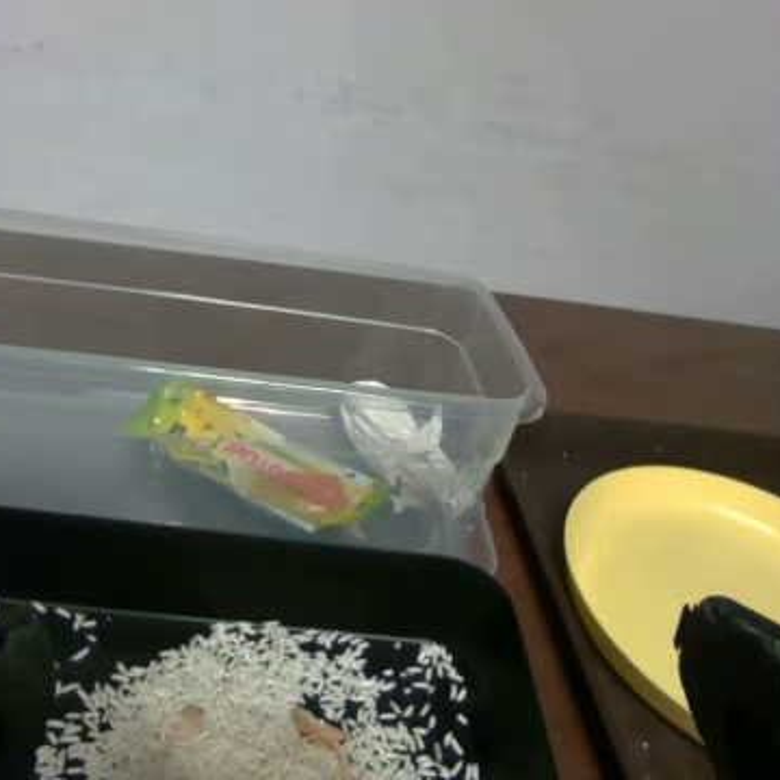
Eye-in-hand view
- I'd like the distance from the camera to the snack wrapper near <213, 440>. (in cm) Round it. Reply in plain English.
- In this image, the depth of the snack wrapper near <213, 440> is roughly 27 cm.
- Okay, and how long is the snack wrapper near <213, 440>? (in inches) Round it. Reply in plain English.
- Taking its longest dimension, the snack wrapper near <213, 440> measures about 4 in.
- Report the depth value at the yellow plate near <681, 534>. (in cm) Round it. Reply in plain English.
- Measured from the camera, the yellow plate near <681, 534> is 38 cm away.
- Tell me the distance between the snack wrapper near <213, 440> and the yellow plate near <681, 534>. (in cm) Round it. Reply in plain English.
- In the real scene, the snack wrapper near <213, 440> and the yellow plate near <681, 534> are separated by 26 cm, point to point.
